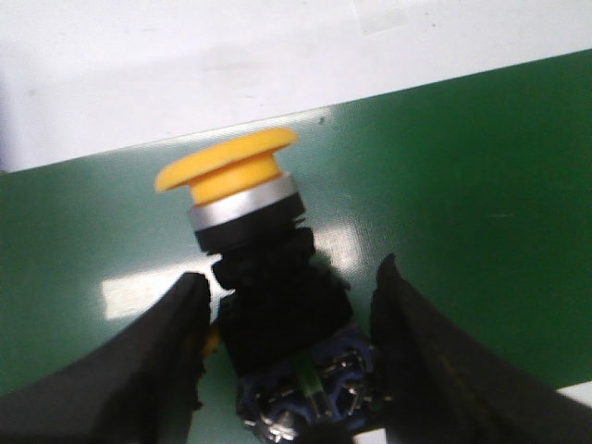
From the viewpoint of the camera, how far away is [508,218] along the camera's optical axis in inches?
8.28

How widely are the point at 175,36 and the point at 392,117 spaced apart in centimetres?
16.1

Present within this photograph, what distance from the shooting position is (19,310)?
0.672ft

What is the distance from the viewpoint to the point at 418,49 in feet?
0.970

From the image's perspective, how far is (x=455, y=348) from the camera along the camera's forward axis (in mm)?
83

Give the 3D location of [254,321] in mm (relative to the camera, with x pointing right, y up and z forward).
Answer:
(-11, -31, 116)

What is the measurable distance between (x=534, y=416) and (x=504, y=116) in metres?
0.179

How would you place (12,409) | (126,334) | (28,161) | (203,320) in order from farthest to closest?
(28,161) → (203,320) → (126,334) → (12,409)

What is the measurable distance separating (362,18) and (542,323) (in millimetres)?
208

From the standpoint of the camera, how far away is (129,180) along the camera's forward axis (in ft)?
0.691

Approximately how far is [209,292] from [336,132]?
116mm

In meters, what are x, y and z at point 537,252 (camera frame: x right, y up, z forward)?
(0.110, -0.023, 0.209)

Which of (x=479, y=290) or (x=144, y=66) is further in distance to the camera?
(x=144, y=66)

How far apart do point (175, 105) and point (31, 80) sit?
91mm

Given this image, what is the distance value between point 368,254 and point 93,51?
21.8 centimetres

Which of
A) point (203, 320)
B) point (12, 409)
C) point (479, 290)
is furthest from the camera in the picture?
point (479, 290)

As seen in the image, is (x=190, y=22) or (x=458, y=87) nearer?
(x=458, y=87)

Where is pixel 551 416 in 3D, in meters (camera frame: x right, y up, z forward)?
(0.036, -0.030, 0.064)

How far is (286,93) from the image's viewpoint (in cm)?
29.1

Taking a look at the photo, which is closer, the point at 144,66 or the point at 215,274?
the point at 215,274

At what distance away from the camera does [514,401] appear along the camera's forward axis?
0.067 m

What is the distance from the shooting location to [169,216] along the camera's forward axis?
0.686 ft

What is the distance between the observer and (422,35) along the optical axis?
0.297 metres
